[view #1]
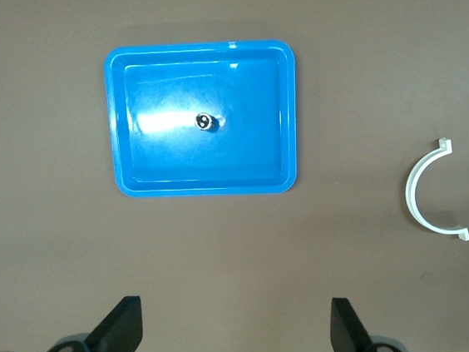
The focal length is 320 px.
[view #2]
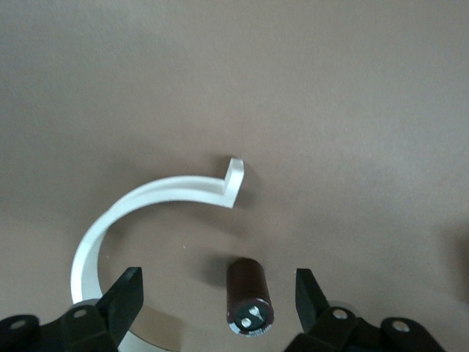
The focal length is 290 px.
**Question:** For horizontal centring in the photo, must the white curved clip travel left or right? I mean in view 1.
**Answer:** left

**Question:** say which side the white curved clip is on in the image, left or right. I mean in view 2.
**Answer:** left

